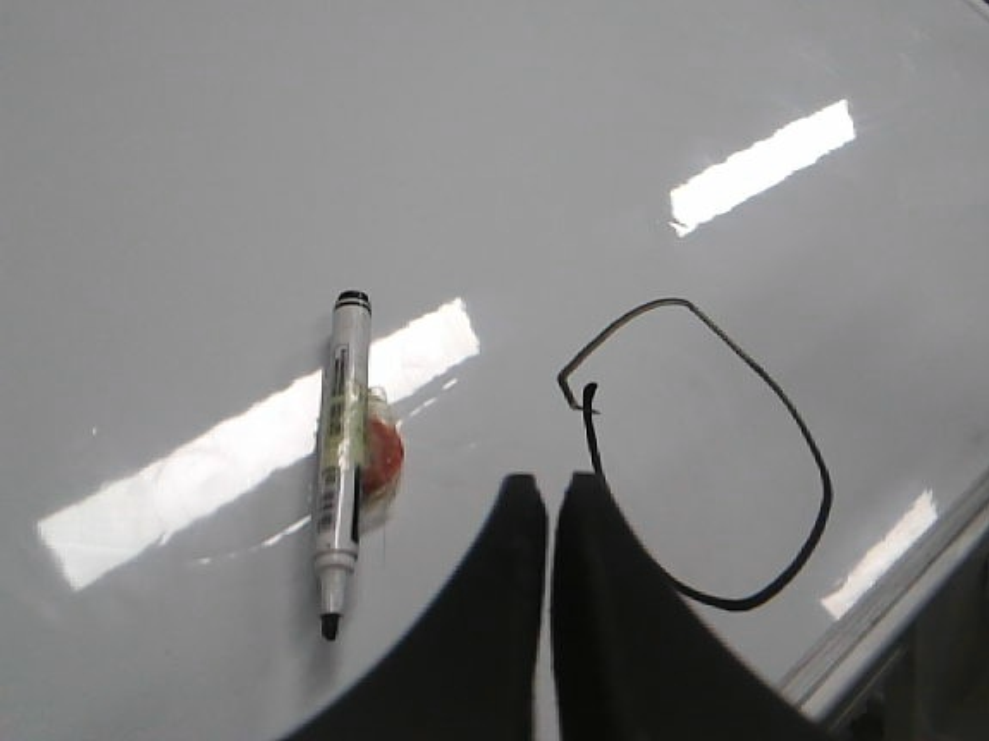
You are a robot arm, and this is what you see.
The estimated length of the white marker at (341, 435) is 13 centimeters.
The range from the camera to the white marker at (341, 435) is 31 centimeters.
